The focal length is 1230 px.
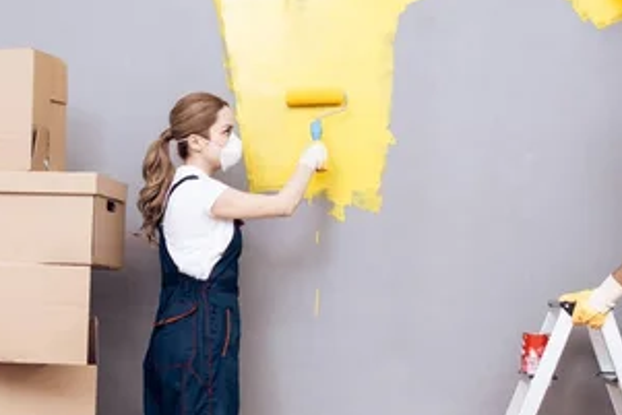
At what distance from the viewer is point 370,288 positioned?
2987 millimetres

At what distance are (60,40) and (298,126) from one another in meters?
0.63

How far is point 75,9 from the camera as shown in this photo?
10.0 feet

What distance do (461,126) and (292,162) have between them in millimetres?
416

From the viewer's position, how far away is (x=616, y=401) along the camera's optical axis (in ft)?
8.98

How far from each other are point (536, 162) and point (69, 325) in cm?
119

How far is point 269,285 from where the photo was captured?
118 inches

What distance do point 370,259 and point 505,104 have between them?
491 millimetres

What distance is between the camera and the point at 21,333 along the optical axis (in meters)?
2.51

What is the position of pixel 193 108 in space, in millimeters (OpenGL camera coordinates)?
(-264, 222, -2760)

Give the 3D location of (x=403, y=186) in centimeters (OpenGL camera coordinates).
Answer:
(22, 5, -300)

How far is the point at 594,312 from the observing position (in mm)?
2612

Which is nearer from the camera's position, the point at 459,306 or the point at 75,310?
the point at 75,310

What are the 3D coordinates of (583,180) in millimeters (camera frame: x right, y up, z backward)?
(649, 63, -2979)

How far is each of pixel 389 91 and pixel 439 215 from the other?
1.06 feet

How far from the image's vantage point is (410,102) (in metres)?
3.01

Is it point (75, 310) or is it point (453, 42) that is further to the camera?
point (453, 42)

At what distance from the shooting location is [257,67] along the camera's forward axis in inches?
119

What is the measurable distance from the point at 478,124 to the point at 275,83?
1.64 feet

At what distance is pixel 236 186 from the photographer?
3019mm
